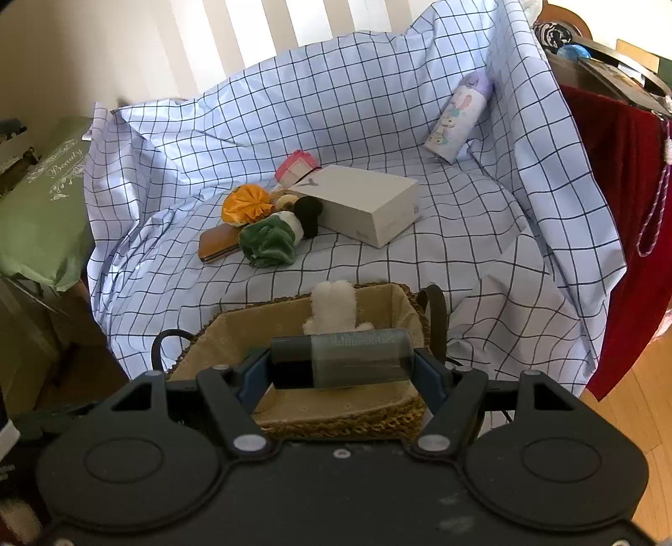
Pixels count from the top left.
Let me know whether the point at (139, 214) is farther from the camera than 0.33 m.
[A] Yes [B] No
[A] Yes
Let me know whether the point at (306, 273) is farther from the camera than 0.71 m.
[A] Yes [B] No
[B] No
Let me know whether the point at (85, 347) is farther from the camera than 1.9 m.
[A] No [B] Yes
[A] No
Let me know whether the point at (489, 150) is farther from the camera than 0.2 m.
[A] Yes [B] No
[A] Yes
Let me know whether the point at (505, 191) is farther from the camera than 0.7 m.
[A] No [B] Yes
[A] No
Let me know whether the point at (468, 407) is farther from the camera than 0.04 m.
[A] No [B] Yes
[B] Yes
